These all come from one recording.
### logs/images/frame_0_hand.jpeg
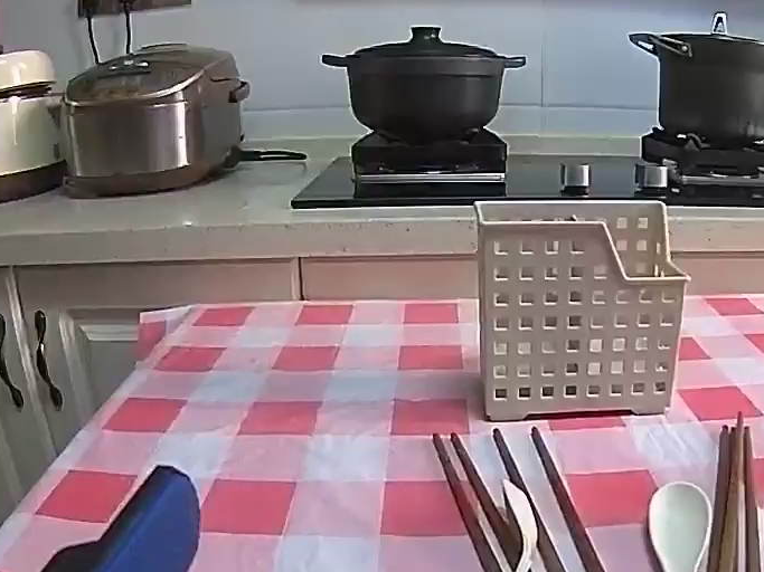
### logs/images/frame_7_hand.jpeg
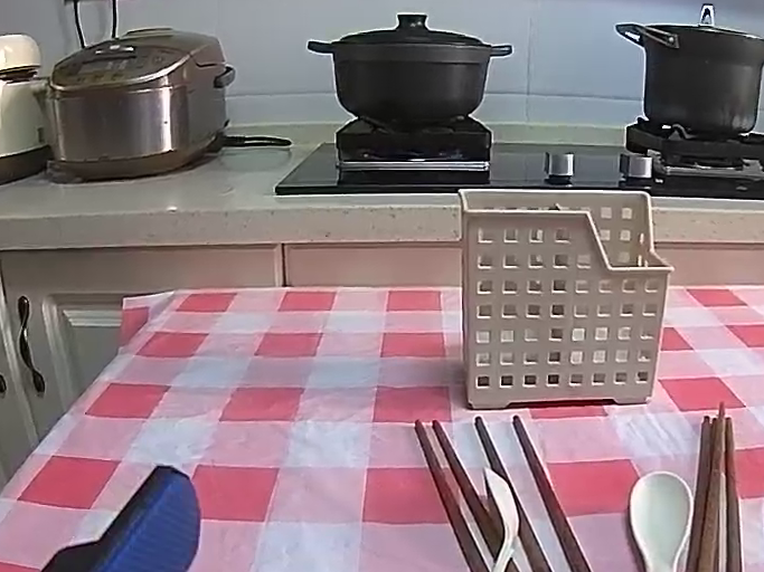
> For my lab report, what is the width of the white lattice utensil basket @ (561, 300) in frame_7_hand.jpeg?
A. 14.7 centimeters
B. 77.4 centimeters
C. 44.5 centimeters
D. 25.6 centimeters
A. 14.7 centimeters
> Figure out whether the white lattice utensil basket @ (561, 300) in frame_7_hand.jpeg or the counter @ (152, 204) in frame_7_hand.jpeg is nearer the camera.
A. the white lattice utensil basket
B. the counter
A. the white lattice utensil basket
